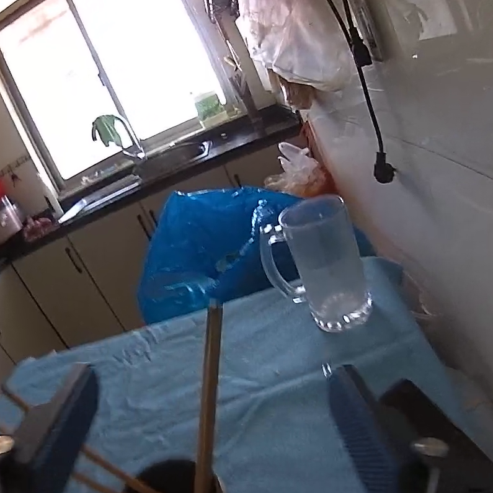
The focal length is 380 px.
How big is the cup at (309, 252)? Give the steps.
Physical size ≈ 16.7 cm
Opposite edges: (297, 203), (329, 332)
Size in pixels = sqrt((329 - 297)^2 + (332 - 203)^2) = 133 px
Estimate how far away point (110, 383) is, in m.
0.547
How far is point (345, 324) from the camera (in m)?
0.452
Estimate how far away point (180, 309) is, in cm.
82.5
